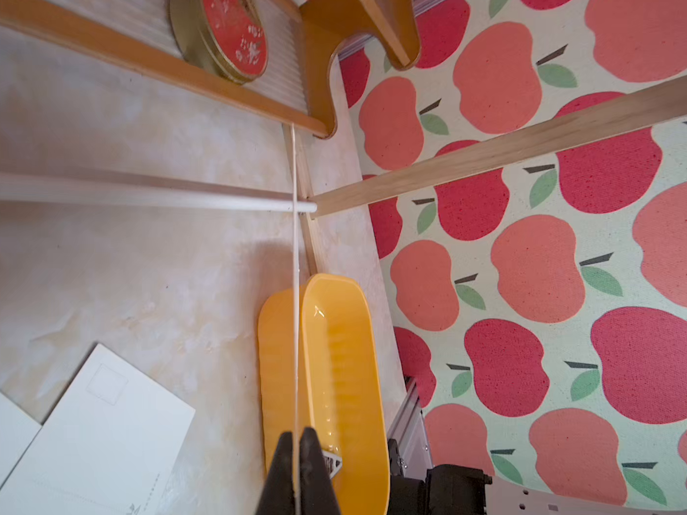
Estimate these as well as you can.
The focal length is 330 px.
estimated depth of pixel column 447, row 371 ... 76 cm
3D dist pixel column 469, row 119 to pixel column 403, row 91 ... 15 cm
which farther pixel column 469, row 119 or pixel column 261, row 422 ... pixel column 469, row 119
